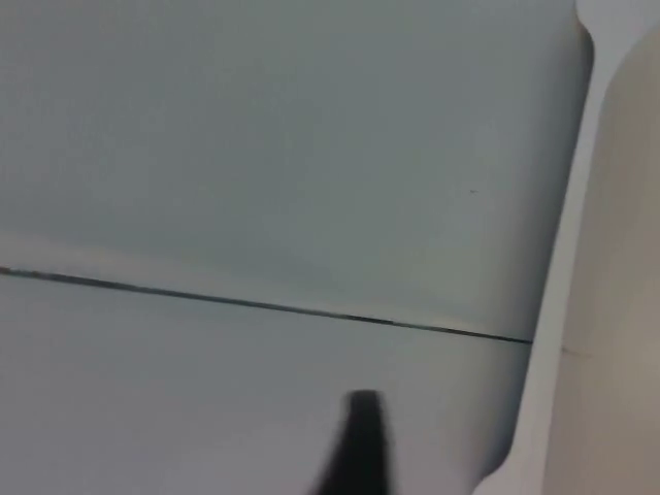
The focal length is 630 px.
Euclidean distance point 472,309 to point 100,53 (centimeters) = 34.2
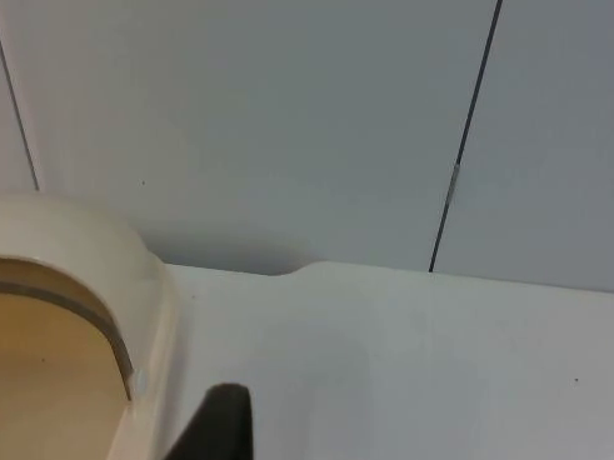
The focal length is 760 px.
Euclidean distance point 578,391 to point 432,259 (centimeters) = 18.0
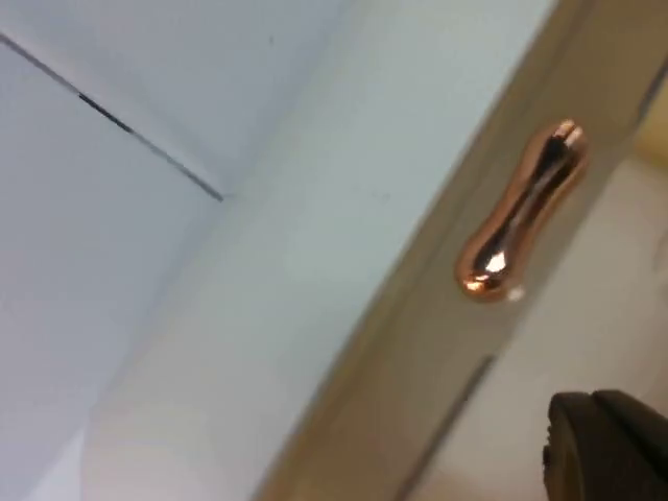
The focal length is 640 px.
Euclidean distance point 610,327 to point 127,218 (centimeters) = 32.5
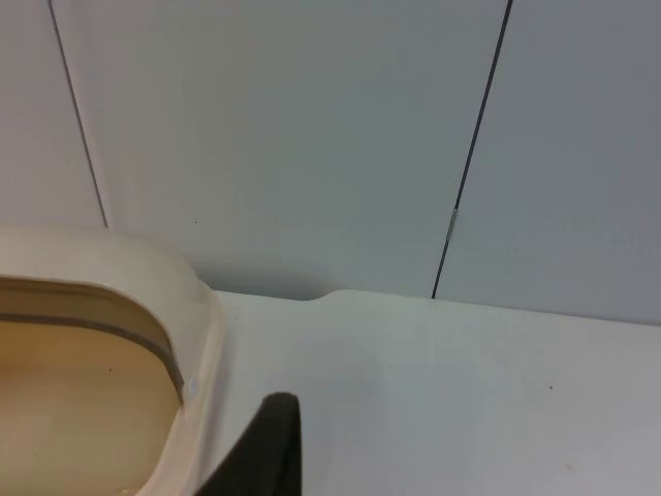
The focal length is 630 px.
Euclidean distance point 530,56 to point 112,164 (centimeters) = 43.5
